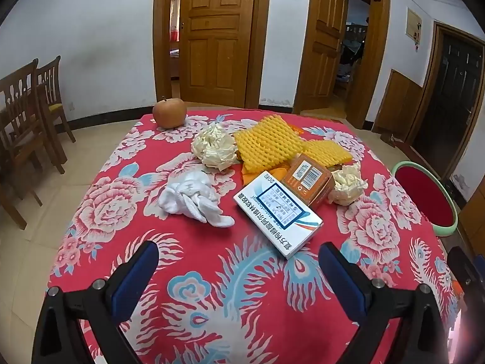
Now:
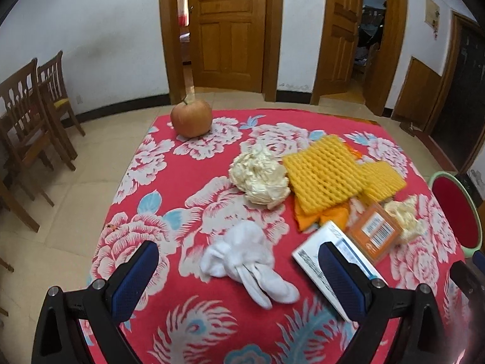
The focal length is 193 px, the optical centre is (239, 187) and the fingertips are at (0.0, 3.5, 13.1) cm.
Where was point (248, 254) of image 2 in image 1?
[192, 186]
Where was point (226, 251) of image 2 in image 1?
[177, 186]
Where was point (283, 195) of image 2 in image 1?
[231, 159]
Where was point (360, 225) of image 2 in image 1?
[292, 172]
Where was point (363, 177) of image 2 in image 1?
[299, 143]
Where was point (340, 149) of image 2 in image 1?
[280, 124]
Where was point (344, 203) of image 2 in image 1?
[284, 165]
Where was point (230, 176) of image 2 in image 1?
[192, 149]
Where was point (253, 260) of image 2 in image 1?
[196, 190]
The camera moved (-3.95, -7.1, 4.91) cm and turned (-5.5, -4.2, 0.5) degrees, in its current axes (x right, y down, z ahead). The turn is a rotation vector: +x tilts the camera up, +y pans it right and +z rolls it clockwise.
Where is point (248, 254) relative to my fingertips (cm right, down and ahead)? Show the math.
Same point in image 1: (192, 186)
Lens distortion: small
Without the rotation = (192, 186) rotated by (5.5, 4.2, -0.5) degrees = (206, 168)
Parallax in y = 168 - 254 = -86 px
Pixels from centre = 168 - 187 = -19 px
Depth = (focal length * move down - pixels from centre * move ahead) / parallax = (193 * (-7.1) - (-19) * 4.91) / (-86) = (-1370.3 - (-93.29)) / (-86) = -1277.01 / (-86) = 14.8 cm
Right of the camera ≈ 0.7 cm
Down from the camera ≈ 5.4 cm
Offset = (right, down, depth) - fingertips = (0.7, 5.4, 14.8) - (0.0, 3.5, 13.1) = (0.7, 1.9, 1.7) cm
Between the fingers? no
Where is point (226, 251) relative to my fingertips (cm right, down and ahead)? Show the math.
Same point in image 1: (177, 186)
Lens distortion: small
Without the rotation = (177, 186) rotated by (5.5, 4.2, -0.5) degrees = (192, 168)
Parallax in y = 168 - 251 = -83 px
Pixels from centre = 168 - 187 = -19 px
Depth = (focal length * move down - pixels from centre * move ahead) / parallax = (193 * (-7.1) - (-19) * 4.91) / (-83) = (-1370.3 - (-93.29)) / (-83) = -1277.01 / (-83) = 15.4 cm
Right of the camera ≈ -1.1 cm
Down from the camera ≈ 5.3 cm
Offset = (right, down, depth) - fingertips = (-1.1, 5.3, 15.4) - (0.0, 3.5, 13.1) = (-1.1, 1.8, 2.3) cm
Between the fingers? no
